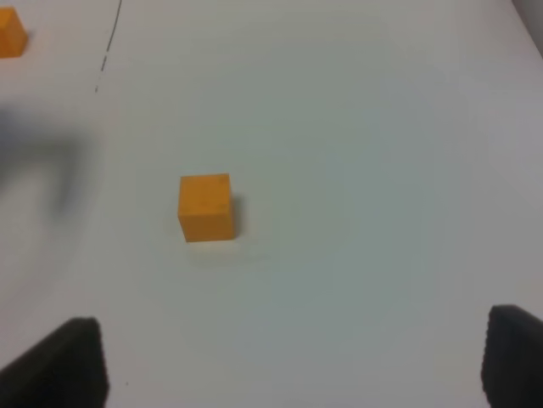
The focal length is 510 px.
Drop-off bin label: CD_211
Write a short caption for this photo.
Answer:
Orange blocks on a pale surface
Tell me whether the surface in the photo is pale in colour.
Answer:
Yes, it's pale.
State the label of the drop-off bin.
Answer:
The drop-off bin is labelled CD_211.
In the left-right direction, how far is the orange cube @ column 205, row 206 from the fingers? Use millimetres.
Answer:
left 51
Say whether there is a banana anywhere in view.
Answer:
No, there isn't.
